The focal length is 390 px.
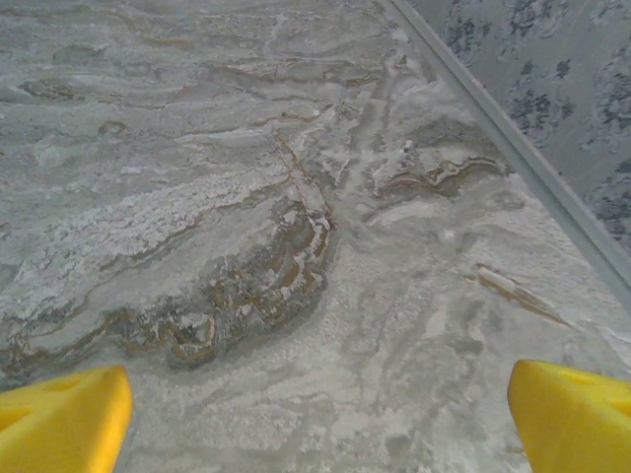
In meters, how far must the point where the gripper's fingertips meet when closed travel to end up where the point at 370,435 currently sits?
0.078

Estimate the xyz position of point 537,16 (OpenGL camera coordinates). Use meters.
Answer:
(0.174, 0.174, -0.300)

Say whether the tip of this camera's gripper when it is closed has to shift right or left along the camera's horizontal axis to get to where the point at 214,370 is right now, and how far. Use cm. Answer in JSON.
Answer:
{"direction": "left", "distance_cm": 4.4}

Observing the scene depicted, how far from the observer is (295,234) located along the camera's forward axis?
0.201 meters

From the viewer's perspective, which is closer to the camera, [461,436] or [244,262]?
[461,436]

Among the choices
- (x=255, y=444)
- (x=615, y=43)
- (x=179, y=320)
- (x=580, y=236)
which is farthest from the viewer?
(x=615, y=43)

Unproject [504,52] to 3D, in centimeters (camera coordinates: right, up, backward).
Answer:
(16.5, 16.2, -33.5)

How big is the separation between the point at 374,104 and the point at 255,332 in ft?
0.577

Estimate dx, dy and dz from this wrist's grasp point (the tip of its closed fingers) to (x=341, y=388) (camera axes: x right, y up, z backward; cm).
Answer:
(0.9, -2.9, -6.9)

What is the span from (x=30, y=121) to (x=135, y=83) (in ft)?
0.212

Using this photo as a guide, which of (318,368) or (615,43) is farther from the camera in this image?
(615,43)

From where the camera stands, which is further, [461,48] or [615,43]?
[461,48]

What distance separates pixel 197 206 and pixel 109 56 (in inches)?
5.67

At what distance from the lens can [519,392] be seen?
0.091 m

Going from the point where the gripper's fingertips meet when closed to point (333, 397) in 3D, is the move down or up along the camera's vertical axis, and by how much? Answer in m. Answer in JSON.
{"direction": "down", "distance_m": 0.032}

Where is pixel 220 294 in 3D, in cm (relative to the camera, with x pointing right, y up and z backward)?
(-4.5, -2.6, -17.8)

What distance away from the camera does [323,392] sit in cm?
16.1

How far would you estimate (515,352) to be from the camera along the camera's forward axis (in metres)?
0.180

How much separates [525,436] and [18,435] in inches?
4.03

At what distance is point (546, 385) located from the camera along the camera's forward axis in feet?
0.264

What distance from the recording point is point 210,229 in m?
0.196

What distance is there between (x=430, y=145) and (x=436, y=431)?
0.169 metres

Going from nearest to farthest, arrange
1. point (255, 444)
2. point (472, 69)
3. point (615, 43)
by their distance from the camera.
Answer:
1. point (255, 444)
2. point (615, 43)
3. point (472, 69)

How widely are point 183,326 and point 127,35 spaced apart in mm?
226

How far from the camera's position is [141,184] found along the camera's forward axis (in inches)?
8.10

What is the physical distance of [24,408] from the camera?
7.2 centimetres

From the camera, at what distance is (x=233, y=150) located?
22.7cm
